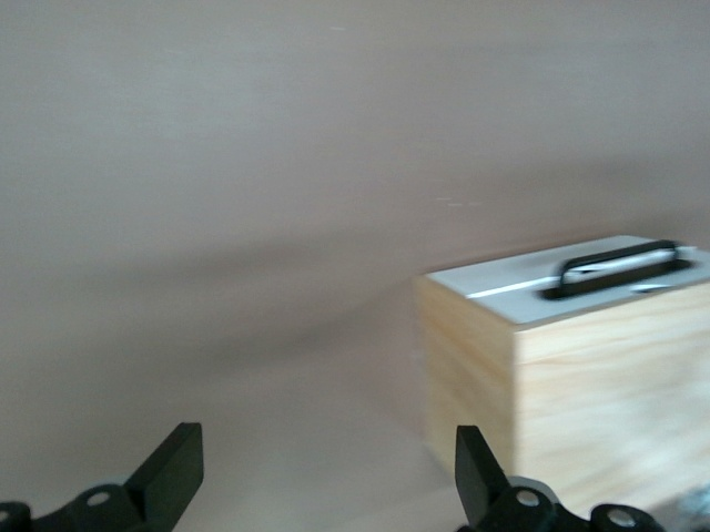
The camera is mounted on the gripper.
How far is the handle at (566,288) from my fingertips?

372 mm

